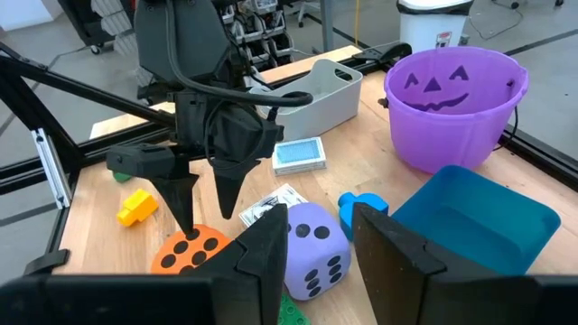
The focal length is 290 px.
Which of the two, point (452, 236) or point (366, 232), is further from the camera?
point (452, 236)

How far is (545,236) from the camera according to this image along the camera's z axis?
310mm

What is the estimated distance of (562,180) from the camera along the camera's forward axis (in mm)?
404

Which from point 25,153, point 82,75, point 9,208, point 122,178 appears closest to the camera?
point 122,178

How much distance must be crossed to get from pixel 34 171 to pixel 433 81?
2.608 ft

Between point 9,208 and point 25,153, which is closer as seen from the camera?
point 9,208

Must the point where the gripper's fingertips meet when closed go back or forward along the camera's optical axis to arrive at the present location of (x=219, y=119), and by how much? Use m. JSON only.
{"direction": "forward", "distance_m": 0.162}

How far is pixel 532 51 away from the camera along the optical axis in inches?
92.67

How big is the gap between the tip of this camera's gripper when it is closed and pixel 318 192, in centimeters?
35.5

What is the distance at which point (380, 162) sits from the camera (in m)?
0.490

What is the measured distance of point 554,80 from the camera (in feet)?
6.653

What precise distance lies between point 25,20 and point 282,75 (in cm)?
565.9

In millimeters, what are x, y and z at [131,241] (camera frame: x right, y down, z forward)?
(-244, 118, 442)

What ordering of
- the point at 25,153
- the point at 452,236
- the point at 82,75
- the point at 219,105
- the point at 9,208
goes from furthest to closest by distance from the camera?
the point at 82,75 → the point at 25,153 → the point at 9,208 → the point at 452,236 → the point at 219,105

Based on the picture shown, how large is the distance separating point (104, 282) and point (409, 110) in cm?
38.9

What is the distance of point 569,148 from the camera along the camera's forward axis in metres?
1.565

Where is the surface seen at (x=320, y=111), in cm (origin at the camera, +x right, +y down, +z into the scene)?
(5.3, -9.5, 52.5)

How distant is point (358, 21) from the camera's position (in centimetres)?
332.7

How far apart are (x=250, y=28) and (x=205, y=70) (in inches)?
83.29

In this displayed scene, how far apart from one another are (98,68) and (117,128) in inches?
136.81

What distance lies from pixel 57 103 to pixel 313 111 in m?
3.338

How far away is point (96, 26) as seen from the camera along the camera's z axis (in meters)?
3.449

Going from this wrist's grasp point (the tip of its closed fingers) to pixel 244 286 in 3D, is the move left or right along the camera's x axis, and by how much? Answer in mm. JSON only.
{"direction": "left", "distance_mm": 18}

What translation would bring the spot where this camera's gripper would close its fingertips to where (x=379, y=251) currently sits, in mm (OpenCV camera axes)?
(14, 5, -30)

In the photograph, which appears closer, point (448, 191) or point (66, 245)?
point (448, 191)

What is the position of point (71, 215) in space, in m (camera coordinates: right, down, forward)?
(-0.384, 0.090, 0.505)

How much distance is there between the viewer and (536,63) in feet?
7.295
